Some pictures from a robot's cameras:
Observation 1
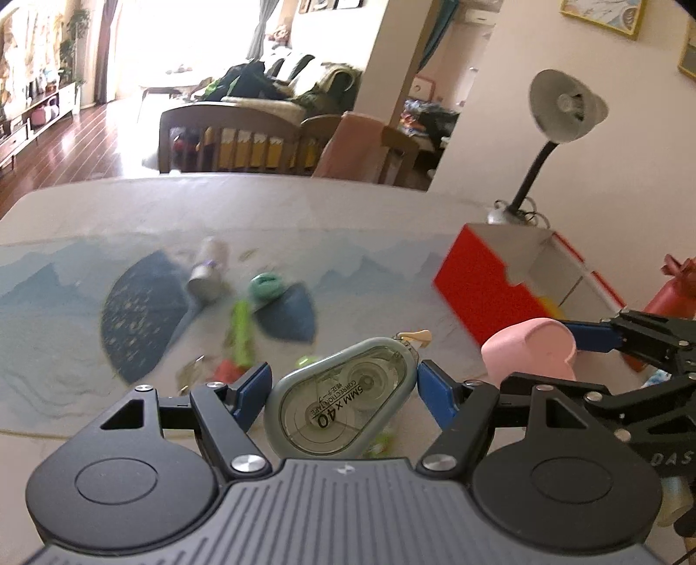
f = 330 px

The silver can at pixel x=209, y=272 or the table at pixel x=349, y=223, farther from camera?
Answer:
table
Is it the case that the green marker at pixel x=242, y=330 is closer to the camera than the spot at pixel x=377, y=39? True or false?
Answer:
True.
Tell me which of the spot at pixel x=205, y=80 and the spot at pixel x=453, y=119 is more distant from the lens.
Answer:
spot at pixel x=453, y=119
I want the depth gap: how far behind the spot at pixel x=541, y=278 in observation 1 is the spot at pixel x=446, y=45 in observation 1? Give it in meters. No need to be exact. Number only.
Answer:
3.24
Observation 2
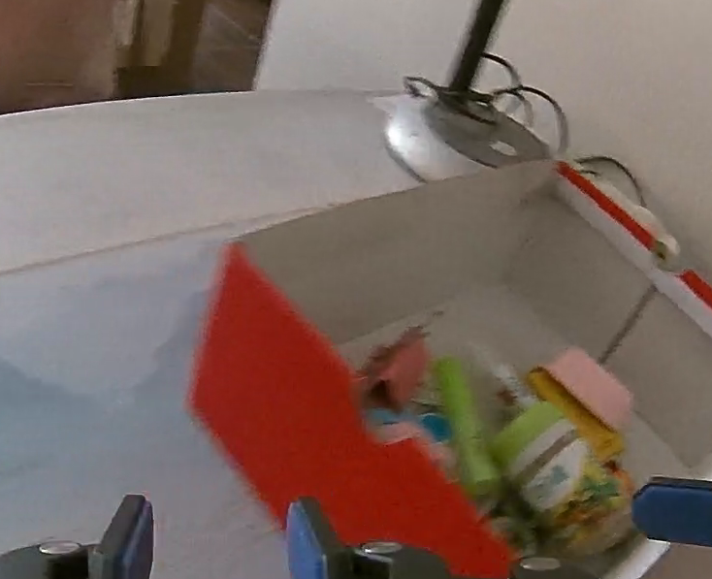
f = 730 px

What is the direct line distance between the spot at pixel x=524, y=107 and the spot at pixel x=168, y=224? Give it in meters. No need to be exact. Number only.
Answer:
0.44
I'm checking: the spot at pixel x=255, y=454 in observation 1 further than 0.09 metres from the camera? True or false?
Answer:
False.
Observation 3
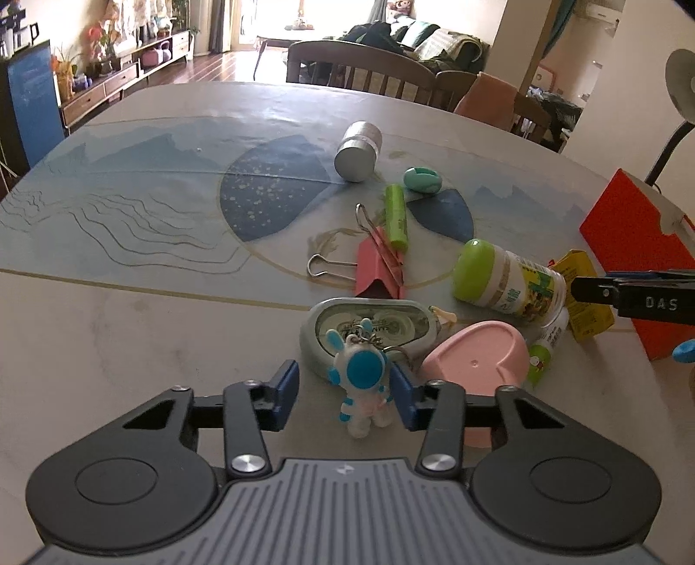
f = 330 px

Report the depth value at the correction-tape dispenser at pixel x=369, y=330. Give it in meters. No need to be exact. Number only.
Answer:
0.15
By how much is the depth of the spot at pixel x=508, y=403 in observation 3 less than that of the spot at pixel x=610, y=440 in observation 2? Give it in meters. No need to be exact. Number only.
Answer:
0.31
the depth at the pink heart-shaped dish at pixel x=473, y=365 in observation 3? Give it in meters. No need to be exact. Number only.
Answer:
0.15
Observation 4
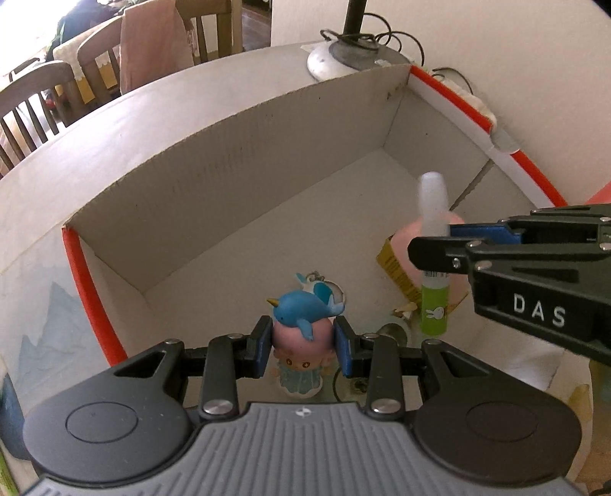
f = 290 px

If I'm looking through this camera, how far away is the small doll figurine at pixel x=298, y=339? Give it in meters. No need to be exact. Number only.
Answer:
0.13
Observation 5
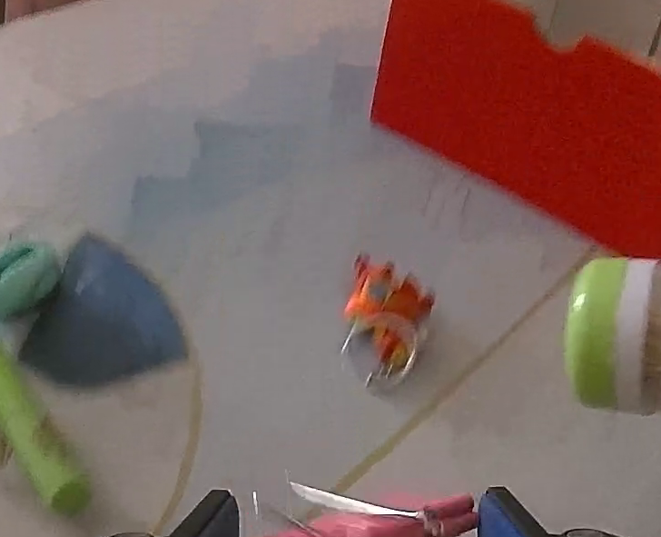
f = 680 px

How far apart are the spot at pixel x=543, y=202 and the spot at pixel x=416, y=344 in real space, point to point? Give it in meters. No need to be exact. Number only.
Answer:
0.15
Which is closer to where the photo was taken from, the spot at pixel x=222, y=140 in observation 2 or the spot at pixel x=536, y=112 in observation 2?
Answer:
spot at pixel x=222, y=140 in observation 2
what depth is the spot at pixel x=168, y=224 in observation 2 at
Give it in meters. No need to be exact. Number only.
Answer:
0.47
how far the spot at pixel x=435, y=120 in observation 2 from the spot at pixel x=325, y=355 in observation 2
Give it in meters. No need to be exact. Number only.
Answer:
0.41
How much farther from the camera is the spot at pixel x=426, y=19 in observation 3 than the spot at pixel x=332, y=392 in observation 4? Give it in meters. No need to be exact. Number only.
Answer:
2.28
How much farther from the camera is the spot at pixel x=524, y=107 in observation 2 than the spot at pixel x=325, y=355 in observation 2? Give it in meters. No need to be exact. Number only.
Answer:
0.48
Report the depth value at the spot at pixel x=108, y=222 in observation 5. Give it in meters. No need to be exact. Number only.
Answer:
0.32
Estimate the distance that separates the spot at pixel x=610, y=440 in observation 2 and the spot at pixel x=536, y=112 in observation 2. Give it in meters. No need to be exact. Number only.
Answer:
0.53
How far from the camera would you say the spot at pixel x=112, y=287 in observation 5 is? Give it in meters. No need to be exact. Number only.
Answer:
0.29
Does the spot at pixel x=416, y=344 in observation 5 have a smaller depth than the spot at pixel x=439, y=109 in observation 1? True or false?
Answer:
True.
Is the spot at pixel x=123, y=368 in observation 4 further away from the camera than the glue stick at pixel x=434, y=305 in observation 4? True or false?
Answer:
False.
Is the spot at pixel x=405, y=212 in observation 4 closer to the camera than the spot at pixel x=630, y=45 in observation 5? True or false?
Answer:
True.
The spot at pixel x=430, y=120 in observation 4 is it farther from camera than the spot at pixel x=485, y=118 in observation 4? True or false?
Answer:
True.
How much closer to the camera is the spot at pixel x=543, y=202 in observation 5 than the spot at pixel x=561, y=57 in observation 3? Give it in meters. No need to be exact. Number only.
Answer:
2.63
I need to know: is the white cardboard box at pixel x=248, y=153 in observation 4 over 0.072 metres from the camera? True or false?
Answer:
True.
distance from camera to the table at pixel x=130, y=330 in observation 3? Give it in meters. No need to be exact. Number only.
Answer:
0.17
